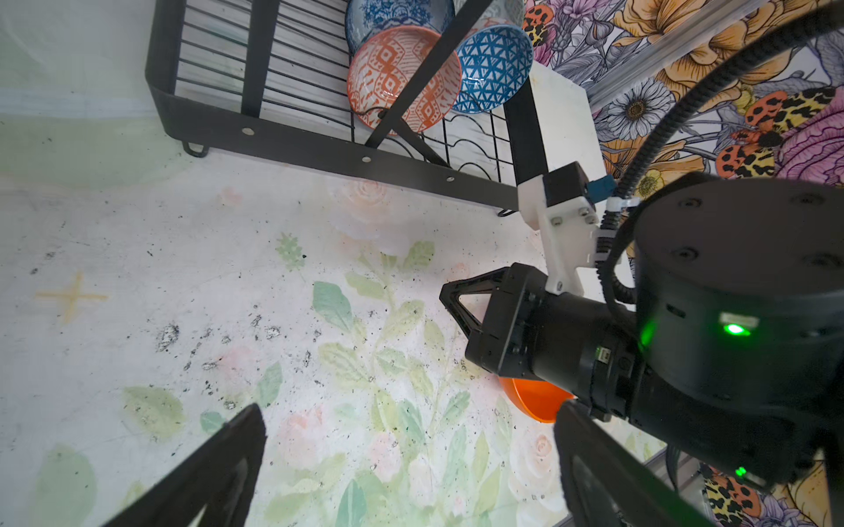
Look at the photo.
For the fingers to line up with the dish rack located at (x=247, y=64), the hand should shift 9.6 cm left.
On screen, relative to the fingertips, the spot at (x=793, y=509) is lower.
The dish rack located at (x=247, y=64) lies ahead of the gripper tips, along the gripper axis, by 14.7 cm.
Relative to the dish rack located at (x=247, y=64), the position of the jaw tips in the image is lower.
